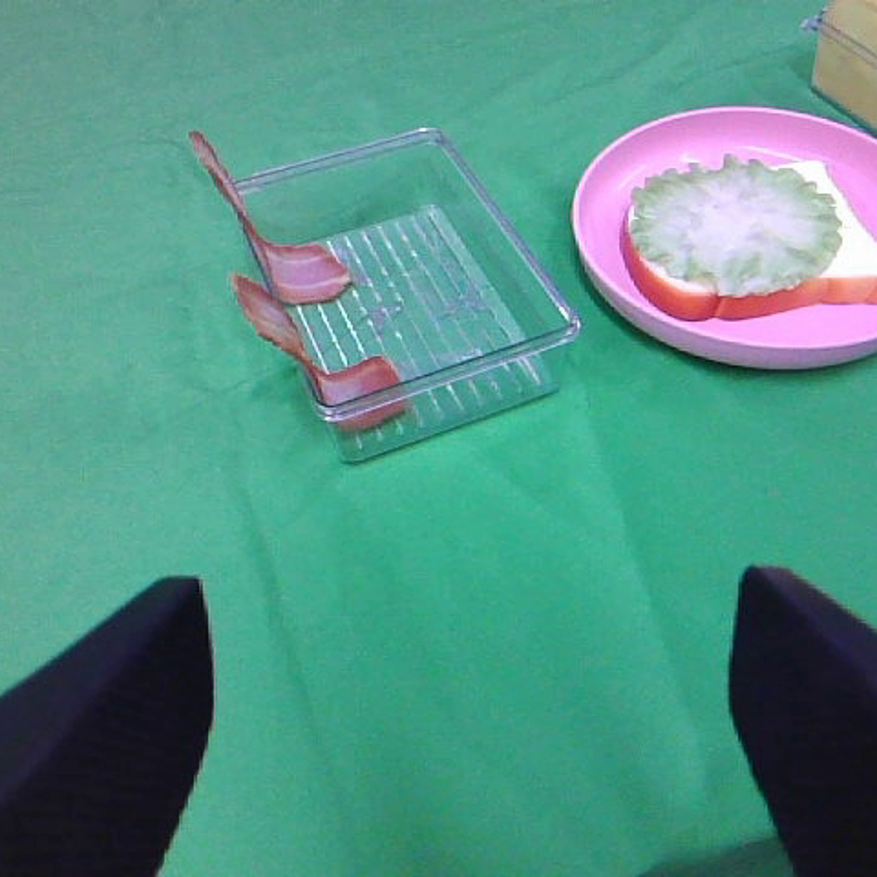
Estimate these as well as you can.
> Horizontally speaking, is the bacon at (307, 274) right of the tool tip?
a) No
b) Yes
a)
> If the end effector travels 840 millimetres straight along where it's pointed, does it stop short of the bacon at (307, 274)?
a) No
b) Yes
a)
